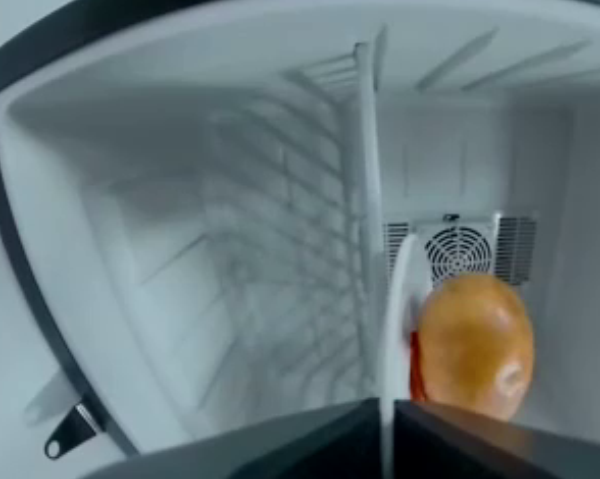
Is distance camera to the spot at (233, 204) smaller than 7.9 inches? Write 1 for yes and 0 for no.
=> 0
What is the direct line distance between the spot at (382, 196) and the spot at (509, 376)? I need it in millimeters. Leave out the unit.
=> 221
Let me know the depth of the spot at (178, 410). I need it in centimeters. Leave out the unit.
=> 24.6
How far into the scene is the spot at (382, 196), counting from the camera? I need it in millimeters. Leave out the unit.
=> 307
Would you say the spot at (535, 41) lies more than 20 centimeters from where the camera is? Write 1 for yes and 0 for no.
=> 0
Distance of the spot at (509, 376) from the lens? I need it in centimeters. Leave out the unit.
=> 11.8
